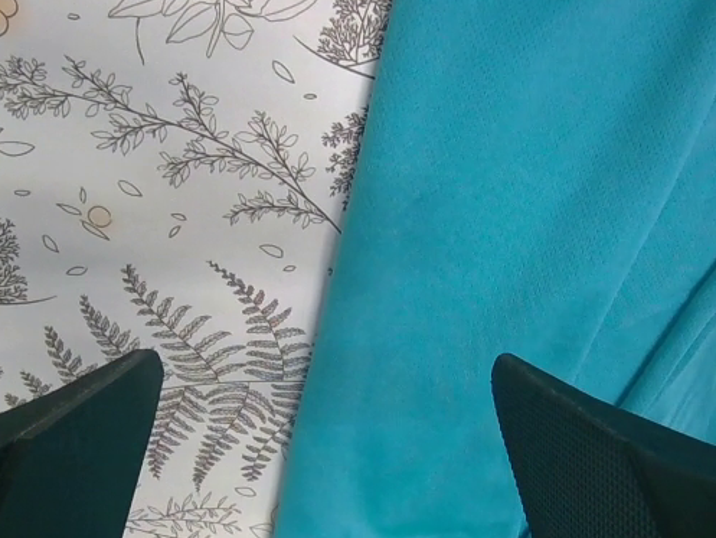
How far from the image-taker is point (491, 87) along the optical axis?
19.0 cm

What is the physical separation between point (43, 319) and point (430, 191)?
0.143 meters

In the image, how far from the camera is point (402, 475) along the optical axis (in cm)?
24.1

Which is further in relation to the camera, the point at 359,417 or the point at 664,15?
the point at 359,417

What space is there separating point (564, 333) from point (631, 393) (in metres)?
0.055

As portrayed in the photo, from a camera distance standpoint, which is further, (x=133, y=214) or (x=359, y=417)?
(x=359, y=417)

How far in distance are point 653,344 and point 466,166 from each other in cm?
12.1

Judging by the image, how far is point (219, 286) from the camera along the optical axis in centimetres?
20.0

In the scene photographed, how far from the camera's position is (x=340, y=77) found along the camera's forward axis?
7.23 inches

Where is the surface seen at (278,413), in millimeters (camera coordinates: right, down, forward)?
(-32, 58, 224)

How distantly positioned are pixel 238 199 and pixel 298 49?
5.1cm

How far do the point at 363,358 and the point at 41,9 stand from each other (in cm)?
15.5

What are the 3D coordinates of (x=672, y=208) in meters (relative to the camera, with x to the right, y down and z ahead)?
(0.118, -0.022, 0.218)

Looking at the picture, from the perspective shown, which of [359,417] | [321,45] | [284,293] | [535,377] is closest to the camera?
[535,377]

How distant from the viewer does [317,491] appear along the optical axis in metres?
0.233

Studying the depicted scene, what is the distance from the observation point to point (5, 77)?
0.165 meters

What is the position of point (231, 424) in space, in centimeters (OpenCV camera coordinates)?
(-5.1, 6.2, 22.1)

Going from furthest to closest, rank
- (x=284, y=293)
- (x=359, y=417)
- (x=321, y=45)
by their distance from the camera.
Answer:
(x=359, y=417) > (x=284, y=293) > (x=321, y=45)

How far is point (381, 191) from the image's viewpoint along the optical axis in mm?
195

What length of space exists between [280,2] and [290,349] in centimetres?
11.9

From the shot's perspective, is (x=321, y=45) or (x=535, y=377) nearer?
(x=535, y=377)

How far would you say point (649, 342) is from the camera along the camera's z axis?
0.243m

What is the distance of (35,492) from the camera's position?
3.31 inches
